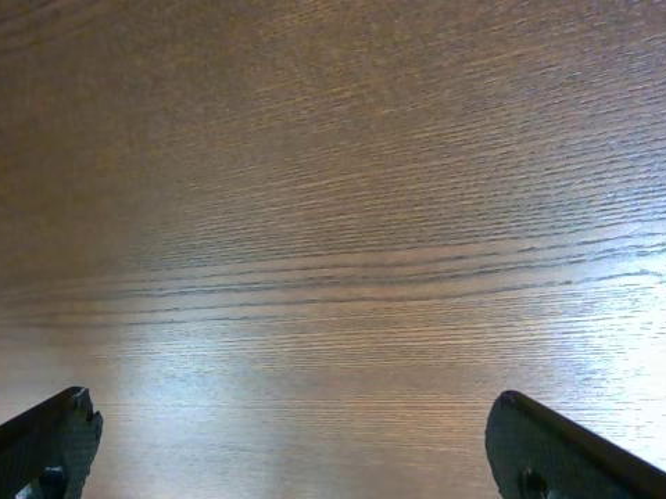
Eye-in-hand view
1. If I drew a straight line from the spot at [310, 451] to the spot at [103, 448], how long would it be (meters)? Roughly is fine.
0.18 m
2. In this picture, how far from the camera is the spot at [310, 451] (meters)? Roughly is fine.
0.30 m
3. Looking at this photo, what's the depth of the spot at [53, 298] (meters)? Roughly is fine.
0.29 m
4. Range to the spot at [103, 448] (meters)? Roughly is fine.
0.35 m
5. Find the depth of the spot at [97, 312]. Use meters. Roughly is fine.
0.29 m
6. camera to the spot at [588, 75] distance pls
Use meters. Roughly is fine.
0.18 m
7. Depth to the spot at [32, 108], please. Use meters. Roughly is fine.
0.23 m
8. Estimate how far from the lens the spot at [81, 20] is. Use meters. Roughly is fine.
0.20 m
